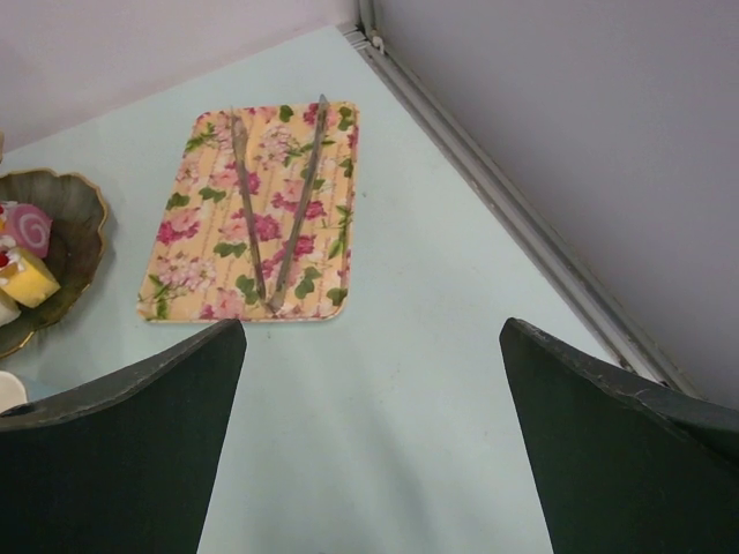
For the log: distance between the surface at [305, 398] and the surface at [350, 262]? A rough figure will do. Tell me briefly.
Roughly 14 centimetres in a straight line.
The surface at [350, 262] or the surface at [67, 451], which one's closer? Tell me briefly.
The surface at [67, 451], by the look of it.
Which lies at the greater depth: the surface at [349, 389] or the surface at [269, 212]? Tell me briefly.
The surface at [269, 212].
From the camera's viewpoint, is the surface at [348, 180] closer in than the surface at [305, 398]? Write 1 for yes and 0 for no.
0
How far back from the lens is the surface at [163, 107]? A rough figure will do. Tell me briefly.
The surface at [163, 107] sits about 61 centimetres away.
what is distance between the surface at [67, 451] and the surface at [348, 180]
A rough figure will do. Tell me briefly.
Straight line: 46 centimetres.
